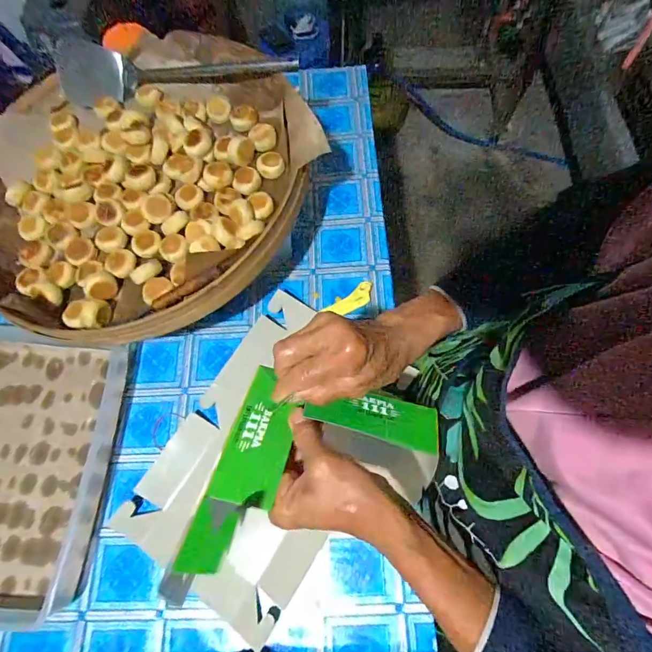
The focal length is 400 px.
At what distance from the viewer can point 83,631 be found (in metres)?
0.489

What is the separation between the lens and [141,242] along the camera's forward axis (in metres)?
0.544

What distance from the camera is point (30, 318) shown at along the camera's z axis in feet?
1.570

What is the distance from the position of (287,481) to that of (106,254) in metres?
0.424

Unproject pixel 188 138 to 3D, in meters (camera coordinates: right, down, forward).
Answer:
(-0.200, -0.272, 0.576)

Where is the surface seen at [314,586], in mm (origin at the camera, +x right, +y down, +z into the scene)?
(-15, 329, 500)

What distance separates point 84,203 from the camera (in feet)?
1.857

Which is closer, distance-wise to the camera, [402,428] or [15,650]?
[402,428]

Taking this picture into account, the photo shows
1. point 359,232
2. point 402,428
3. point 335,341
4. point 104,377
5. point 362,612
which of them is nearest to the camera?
point 335,341

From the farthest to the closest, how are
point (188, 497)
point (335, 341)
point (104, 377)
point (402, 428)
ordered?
point (104, 377), point (188, 497), point (402, 428), point (335, 341)

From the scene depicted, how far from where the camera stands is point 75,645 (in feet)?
1.586

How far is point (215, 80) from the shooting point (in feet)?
2.138

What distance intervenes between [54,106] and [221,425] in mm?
575

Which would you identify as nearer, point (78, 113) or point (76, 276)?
point (76, 276)

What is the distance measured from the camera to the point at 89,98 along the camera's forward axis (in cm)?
64.9

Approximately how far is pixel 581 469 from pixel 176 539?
50.6cm

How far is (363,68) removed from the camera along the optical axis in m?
0.814

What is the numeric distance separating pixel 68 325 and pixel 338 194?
46.5 cm

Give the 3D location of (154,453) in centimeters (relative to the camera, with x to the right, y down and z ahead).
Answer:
(-24.3, 18.2, 56.4)

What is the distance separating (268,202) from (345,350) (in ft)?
1.057

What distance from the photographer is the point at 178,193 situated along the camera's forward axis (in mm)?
561

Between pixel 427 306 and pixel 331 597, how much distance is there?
1.276 ft

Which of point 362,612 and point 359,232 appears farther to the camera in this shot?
point 359,232
